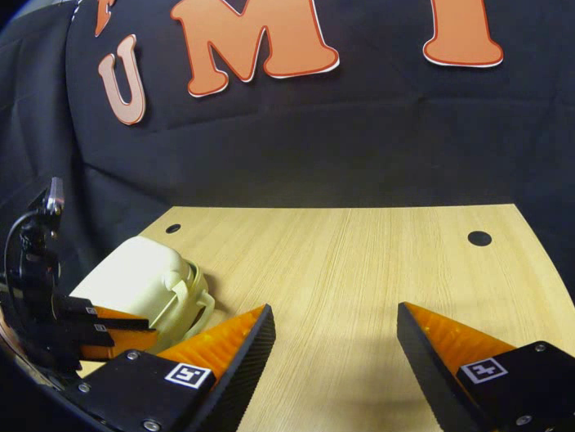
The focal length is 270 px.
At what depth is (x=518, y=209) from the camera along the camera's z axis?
18.41 inches

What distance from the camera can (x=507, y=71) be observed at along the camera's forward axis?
0.285 m

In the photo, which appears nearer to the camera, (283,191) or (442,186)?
(442,186)

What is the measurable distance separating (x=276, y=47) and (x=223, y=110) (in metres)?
0.228

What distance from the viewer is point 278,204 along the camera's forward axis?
2.540 feet

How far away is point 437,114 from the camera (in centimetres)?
41.1

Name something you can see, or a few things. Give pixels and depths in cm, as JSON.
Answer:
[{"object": "black cloth wall", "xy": [376, 140], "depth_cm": 50.7}]

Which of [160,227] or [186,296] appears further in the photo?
[160,227]

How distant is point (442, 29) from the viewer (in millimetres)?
282

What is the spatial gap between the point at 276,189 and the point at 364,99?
14.67 inches

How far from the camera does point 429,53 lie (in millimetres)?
327

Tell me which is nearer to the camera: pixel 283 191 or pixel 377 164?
pixel 377 164

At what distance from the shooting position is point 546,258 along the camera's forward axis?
0.317 meters

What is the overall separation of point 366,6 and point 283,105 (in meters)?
0.292

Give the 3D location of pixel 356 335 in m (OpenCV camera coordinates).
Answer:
(0.100, 0.215, 0.367)

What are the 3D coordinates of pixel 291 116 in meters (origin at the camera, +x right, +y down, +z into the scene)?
(0.003, -0.244, 0.537)

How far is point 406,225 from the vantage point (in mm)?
565

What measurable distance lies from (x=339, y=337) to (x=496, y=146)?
0.518 meters
